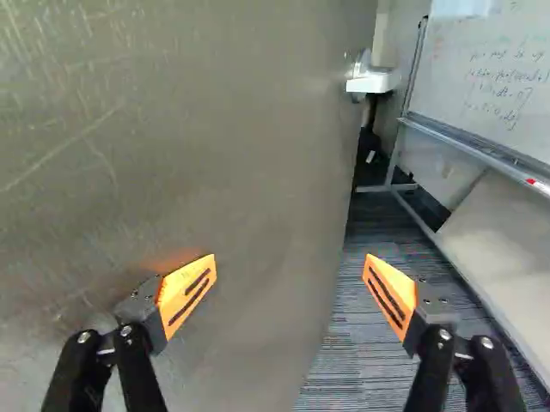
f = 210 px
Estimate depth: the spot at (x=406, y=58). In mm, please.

That's 1909 millimeters.

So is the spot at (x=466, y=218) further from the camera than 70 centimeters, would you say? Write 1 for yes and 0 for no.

1

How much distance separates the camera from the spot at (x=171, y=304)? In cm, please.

That's 12.9 centimeters.

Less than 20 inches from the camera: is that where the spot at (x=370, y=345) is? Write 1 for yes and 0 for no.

0

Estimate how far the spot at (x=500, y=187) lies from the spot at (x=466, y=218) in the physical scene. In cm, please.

Around 24.6 centimeters.

